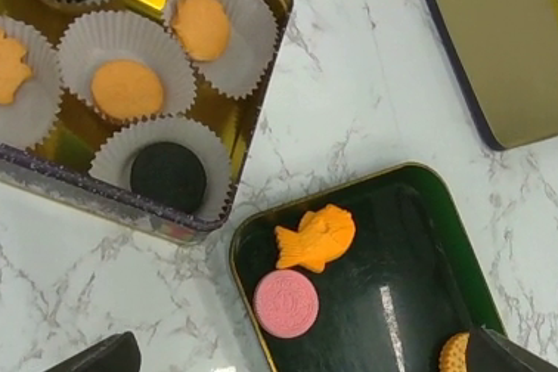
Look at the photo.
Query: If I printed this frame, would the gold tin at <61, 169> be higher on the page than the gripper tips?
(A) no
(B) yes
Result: B
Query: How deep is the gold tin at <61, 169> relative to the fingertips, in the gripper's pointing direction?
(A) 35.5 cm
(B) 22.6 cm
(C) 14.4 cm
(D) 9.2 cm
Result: C
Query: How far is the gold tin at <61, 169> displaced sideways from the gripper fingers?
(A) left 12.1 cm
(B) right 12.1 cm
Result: A
